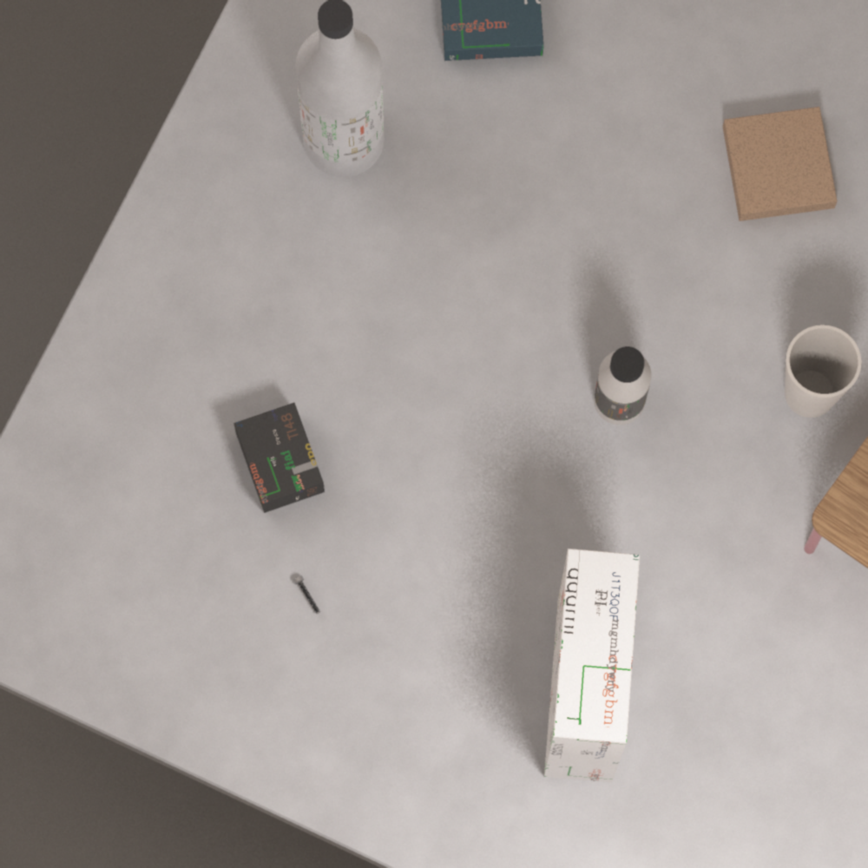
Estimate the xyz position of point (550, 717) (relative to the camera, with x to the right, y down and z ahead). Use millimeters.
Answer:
(102, 247, 2812)

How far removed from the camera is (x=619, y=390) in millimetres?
2863

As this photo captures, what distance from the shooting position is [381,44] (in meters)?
3.051

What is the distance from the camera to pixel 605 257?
2997 millimetres

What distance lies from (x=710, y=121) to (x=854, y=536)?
0.466 meters

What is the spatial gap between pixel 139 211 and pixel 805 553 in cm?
69.3

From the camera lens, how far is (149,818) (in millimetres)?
3516

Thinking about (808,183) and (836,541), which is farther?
(808,183)

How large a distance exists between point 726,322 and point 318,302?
37.8 cm

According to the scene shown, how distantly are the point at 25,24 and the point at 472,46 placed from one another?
90.2cm

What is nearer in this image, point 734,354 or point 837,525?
point 837,525

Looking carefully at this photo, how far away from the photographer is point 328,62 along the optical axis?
279.7cm

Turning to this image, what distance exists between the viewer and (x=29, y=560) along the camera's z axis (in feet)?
9.581

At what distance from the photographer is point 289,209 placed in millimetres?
3008

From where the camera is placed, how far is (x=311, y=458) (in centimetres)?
290.7

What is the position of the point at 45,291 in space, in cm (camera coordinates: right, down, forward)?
(-44.2, -16.2, 367.2)

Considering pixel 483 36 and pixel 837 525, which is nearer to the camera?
pixel 837 525
